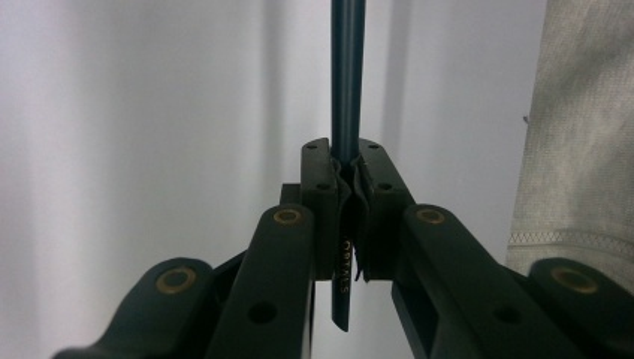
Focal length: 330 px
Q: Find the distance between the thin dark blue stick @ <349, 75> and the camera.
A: Approximately 8.2 cm
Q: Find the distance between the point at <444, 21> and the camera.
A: Approximately 14.3 cm
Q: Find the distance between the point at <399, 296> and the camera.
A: Approximately 8.2 cm
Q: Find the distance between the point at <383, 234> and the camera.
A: Approximately 8.3 cm
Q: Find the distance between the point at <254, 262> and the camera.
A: Approximately 6.2 cm
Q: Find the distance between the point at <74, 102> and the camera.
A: Approximately 13.8 cm
